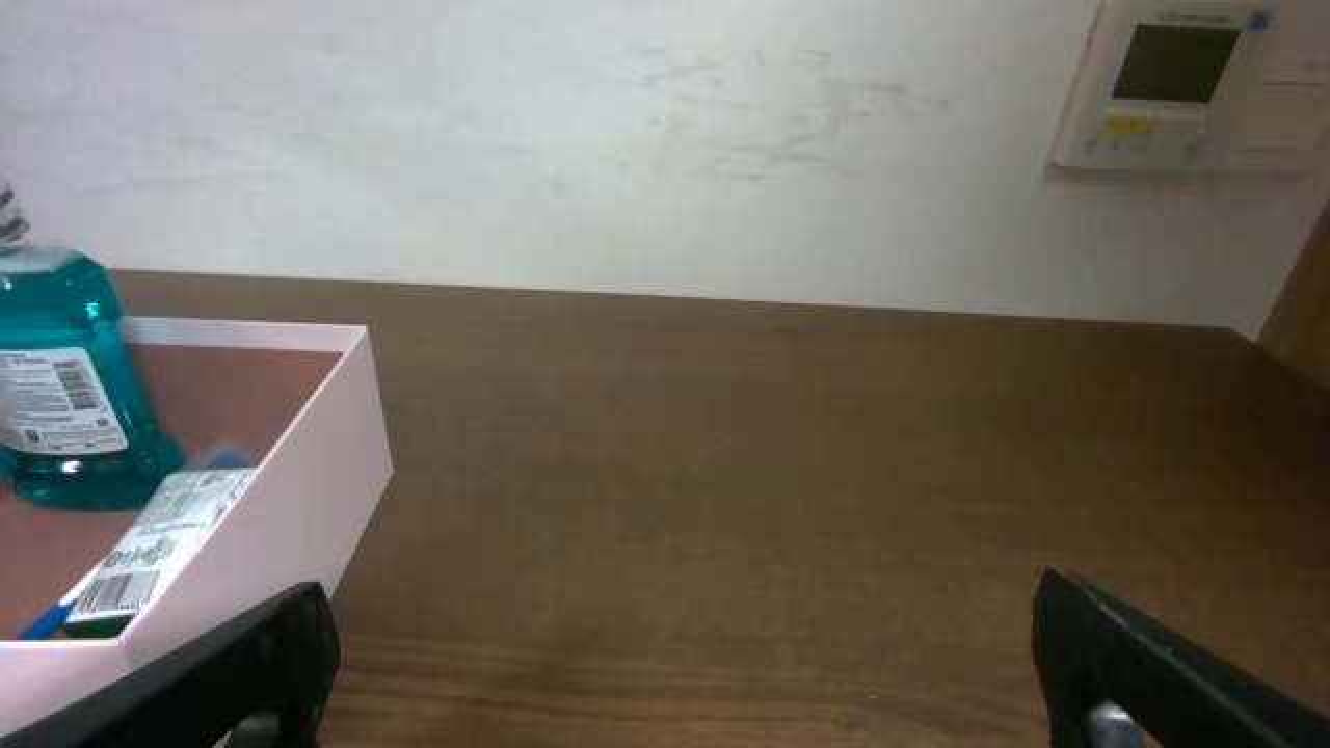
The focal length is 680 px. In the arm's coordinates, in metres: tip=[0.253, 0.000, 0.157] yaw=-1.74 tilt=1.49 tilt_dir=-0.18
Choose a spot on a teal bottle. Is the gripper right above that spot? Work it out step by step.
Teal bottle: pixel (90, 456)
Spot straight below the gripper: below the picture
Offset right in the picture ≈ -0.270 m
Offset up in the picture ≈ 0.195 m
Picture right, in the arm's axes = (cos(yaw), sin(yaw)) = (cos(-1.74), sin(-1.74)) = (-0.168, -0.986)
Picture up, in the arm's axes = (-sin(yaw), cos(yaw)) = (0.986, -0.168)
Move = offset right × picture right + offset up × picture up = -0.270 × (-0.168, -0.986) + 0.195 × (0.986, -0.168) = (0.238, 0.233) m
New position = tip + move = (0.253, 0.000) + (0.238, 0.233) = (0.491, 0.233) m
Distance to move = √(0.238² + 0.233²) = 0.333 m
Lined up (within 0.02 m)? 0.333 ≥ 0.02, so no
